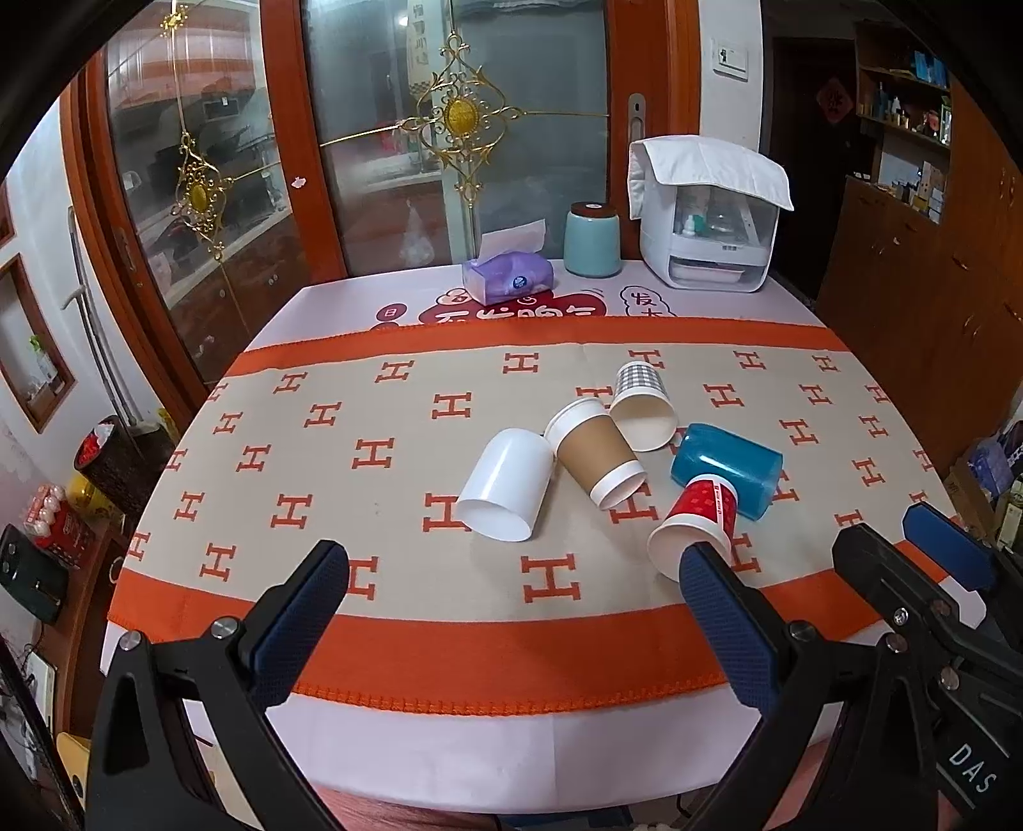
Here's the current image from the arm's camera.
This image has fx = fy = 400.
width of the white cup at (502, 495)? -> 6.4 centimeters
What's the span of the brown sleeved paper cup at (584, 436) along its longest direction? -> 10.1 centimeters
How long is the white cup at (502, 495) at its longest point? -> 10.1 centimeters
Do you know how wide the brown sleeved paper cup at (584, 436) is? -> 5.7 centimeters
